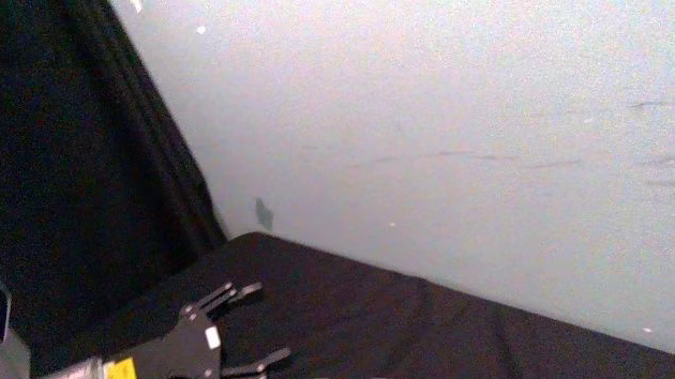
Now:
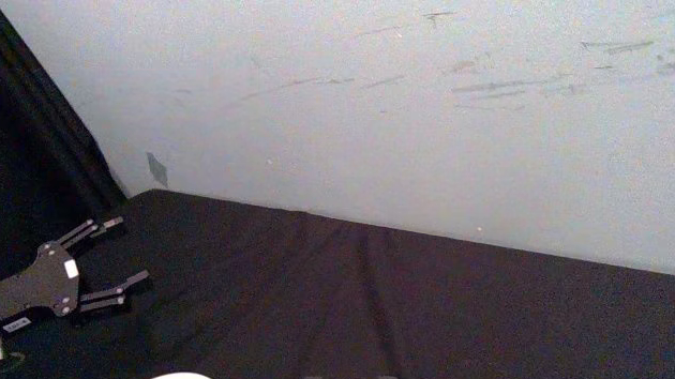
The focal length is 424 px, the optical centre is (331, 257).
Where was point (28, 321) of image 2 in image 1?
out of view
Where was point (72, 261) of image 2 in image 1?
[213, 329]
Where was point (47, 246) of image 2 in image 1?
[189, 309]
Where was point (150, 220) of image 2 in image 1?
[256, 265]
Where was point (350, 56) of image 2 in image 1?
[518, 134]
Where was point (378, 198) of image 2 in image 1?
[519, 278]
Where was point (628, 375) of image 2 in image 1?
out of view
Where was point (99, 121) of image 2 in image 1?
[213, 164]
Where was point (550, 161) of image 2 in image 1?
out of view
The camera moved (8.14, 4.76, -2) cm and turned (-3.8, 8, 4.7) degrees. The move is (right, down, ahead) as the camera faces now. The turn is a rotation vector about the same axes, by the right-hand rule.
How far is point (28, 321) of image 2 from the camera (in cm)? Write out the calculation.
Same point in image 1: out of view, so can't triangulate
Depth by eye ≈ 34.8 cm
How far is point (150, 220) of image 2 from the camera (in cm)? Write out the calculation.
Same point in image 1: (256, 265)
Lens distortion: small
With the camera's turn undone = (256, 265) rotated by (3.8, -8, -4.7) degrees = (193, 245)
Shift in x = 193 - 150 = 43 px
Pixels from centre = 193 - 331 = -138 px
Depth = (focal length · move right - pixels from centre · move ahead) / shift = (424 · 8.14 - (-138) · (-2)) / 43 = (3451.36 - 276) / 43 = 3175.36 / 43 = 73.8 cm
